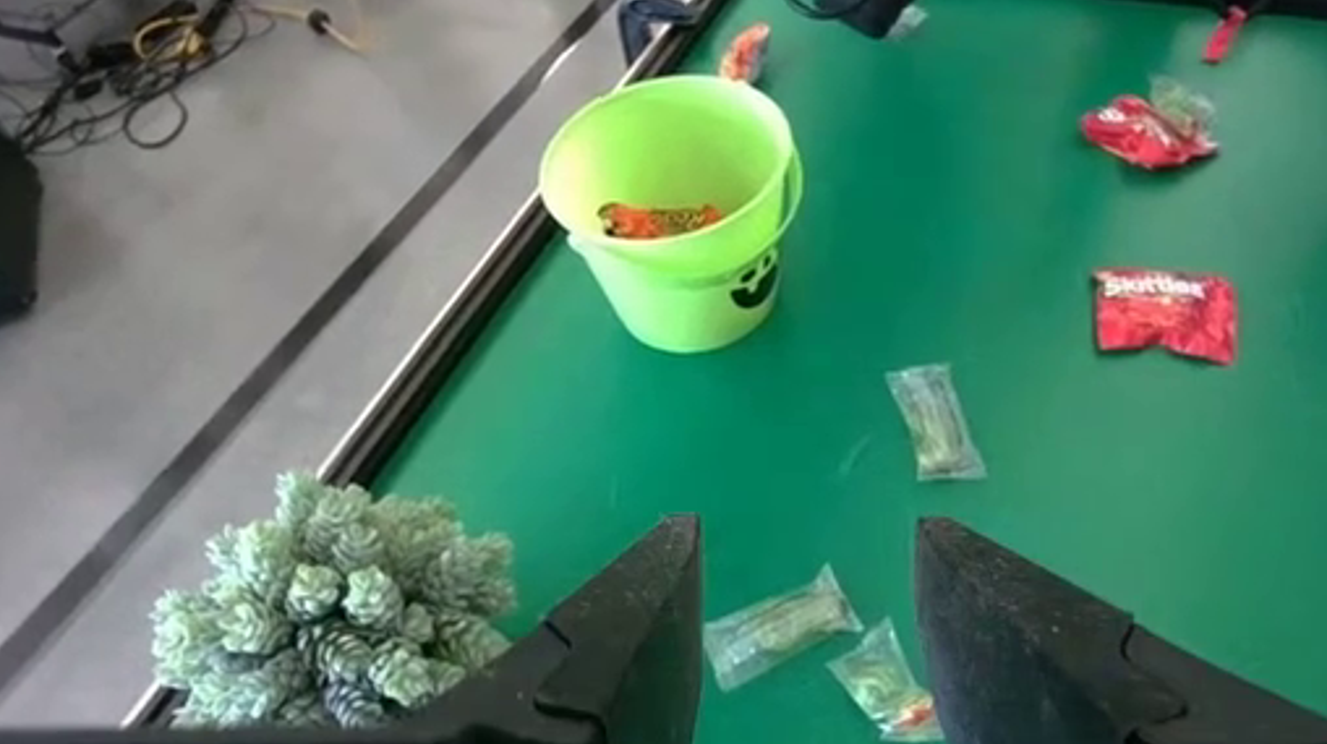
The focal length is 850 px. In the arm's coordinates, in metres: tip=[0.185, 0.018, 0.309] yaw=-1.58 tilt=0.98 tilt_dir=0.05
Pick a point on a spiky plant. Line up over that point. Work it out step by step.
Spiky plant: pixel (335, 630)
Spot straight below the gripper: below the image
Gap right in the image ≈ -0.185 m
Gap up in the image ≈ 0.072 m
Image right, in the arm's axes = (cos(yaw), sin(yaw)) = (cos(-1.58), sin(-1.58)) = (-0.009, -1.000)
Image up, in the arm's axes = (-sin(yaw), cos(yaw)) = (1.000, -0.009)
Move = gap right × image right + gap up × image up = -0.185 × (-0.009, -1.000) + 0.072 × (1.000, -0.009) = (0.074, 0.184) m
New position = tip + move = (0.185, 0.018) + (0.074, 0.184) = (0.259, 0.202) m
Distance to move = √(0.074² + 0.184²) = 0.198 m
Lined up before the move (within 0.02 m)? 0.198 ≥ 0.02, so no
